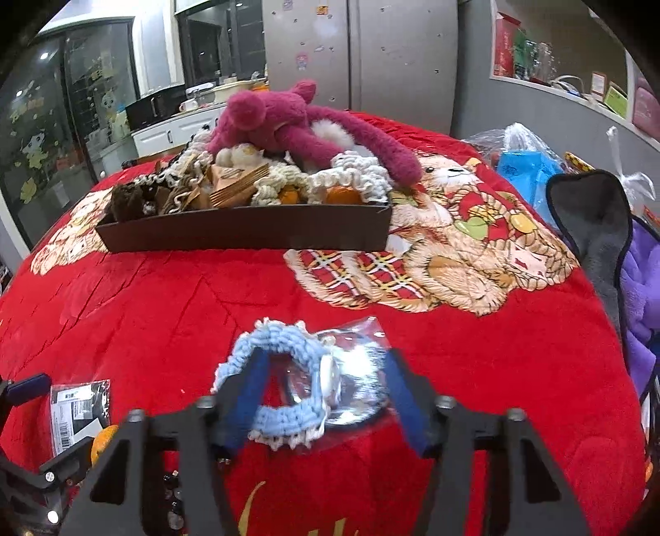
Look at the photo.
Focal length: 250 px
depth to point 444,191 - 25.5 centimeters.
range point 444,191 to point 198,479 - 31.2 centimeters.
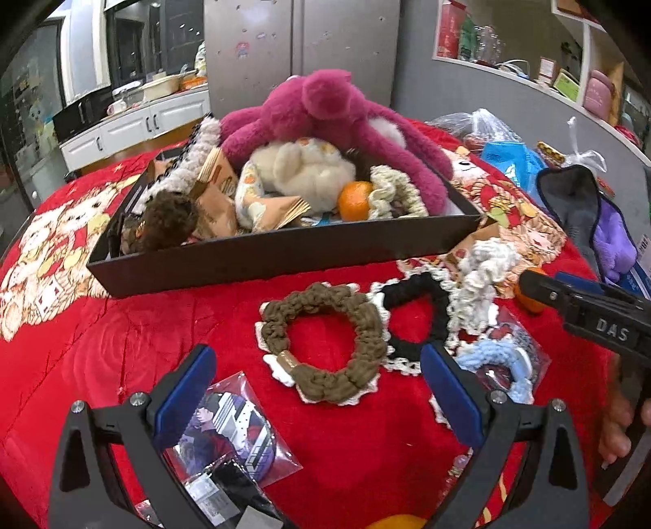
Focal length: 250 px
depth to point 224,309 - 15.2 centimeters.
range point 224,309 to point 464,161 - 35.6 centimeters.
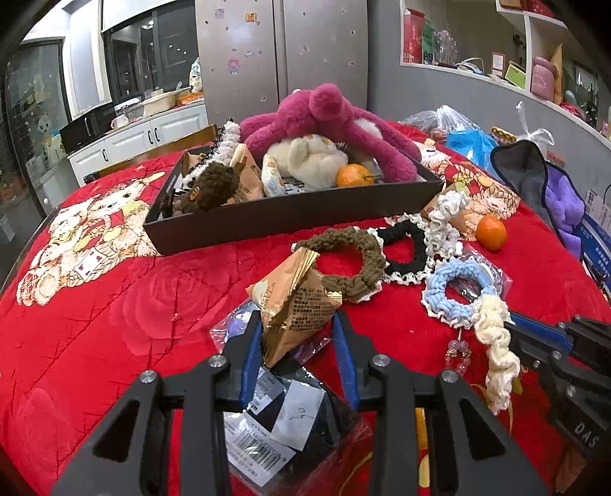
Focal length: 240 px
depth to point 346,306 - 15.7 centimeters.
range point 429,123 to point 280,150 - 55.9 centimeters.
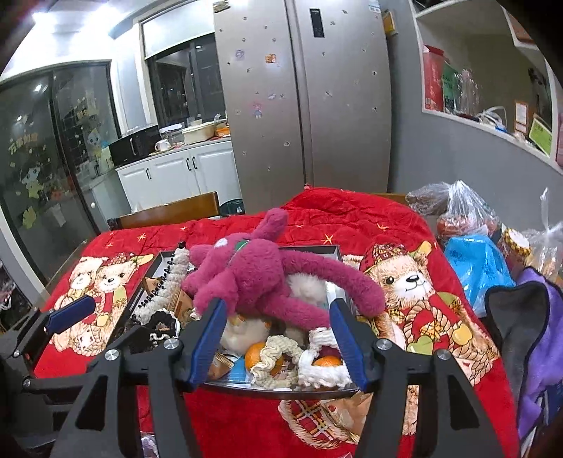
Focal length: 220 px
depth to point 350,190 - 118.7 centimeters.
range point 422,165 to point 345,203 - 71.8 centimeters.
